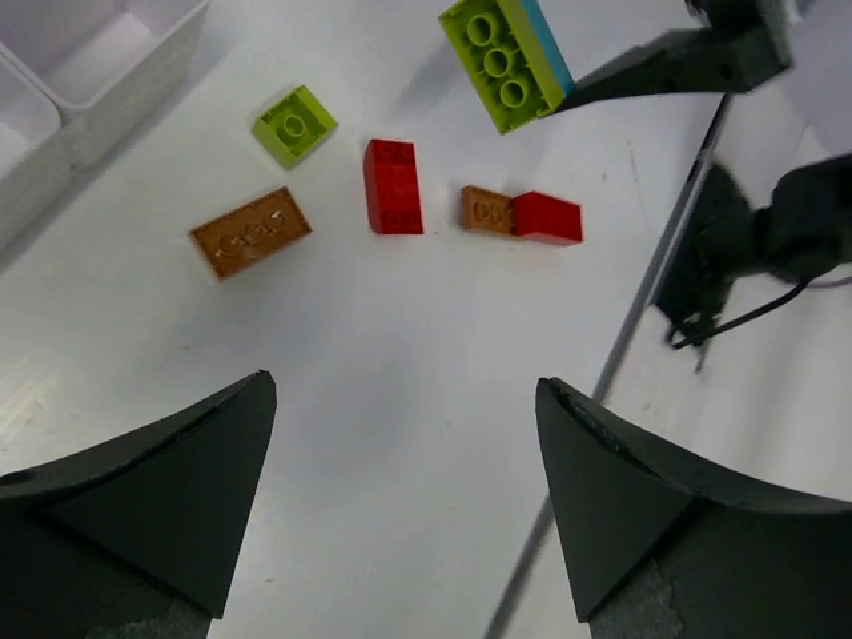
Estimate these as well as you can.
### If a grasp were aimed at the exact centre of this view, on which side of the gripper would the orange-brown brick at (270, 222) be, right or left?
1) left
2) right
1) left

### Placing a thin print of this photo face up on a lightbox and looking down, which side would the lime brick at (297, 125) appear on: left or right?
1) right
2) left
2) left

